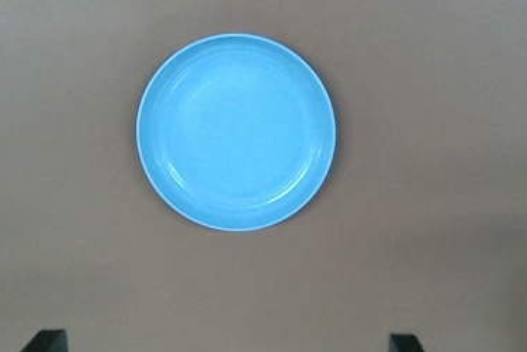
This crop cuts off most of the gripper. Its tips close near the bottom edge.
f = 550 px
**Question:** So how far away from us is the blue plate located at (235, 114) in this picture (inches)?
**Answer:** 22.1

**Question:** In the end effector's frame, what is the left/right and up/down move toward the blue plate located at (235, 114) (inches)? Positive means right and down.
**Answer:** (-0.8, -1.9)

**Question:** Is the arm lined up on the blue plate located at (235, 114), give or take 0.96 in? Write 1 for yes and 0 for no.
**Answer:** 0

